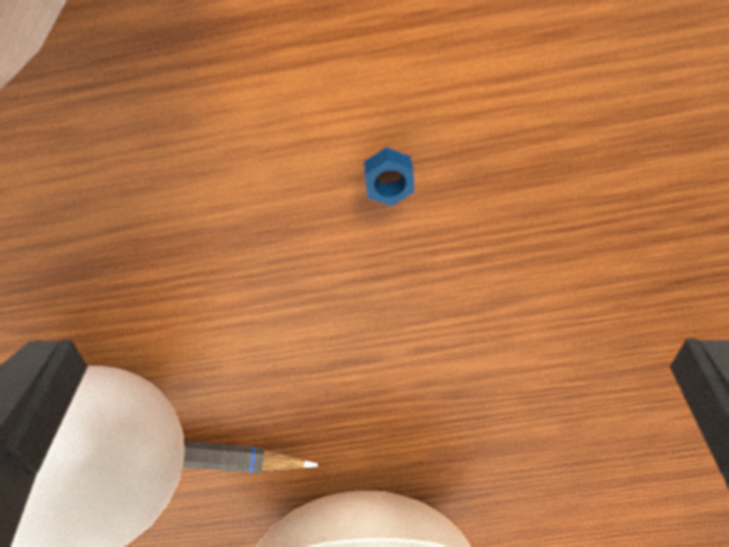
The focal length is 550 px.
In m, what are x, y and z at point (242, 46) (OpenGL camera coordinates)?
(-0.028, 0.052, -0.126)

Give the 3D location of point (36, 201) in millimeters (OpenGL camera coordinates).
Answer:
(-91, 20, -152)

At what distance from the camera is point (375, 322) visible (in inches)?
7.64

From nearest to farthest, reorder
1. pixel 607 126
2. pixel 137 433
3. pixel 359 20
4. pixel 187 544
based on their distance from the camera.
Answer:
pixel 359 20 → pixel 607 126 → pixel 137 433 → pixel 187 544

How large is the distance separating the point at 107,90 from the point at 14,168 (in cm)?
3.7

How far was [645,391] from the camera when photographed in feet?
0.77

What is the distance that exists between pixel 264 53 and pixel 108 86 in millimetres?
38

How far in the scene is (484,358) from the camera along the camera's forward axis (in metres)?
0.21

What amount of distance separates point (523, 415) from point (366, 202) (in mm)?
136

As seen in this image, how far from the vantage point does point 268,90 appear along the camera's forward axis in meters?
0.13

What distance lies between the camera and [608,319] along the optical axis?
0.656 feet

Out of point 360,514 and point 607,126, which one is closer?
point 607,126

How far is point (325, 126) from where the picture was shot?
14.1 cm

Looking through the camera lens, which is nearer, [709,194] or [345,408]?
[709,194]

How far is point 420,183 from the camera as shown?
155mm

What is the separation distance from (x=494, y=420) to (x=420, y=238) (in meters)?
0.11

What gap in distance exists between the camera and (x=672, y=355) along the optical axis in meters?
0.22
